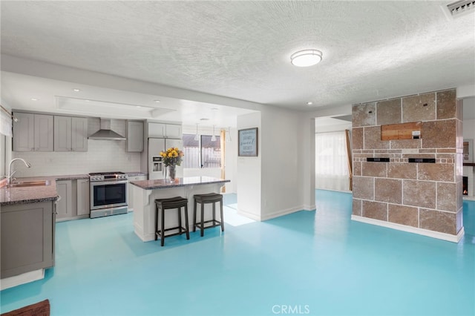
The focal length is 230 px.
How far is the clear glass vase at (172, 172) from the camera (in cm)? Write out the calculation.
Edge pixels: (172, 164), (172, 180)
Physical span ≈ 31.2 cm
Apparent span = 180 − 164 = 16 px
Depth = focal length × physical span ÷ apparent span = 230 × 31.2 ÷ 16 = 448.5 cm
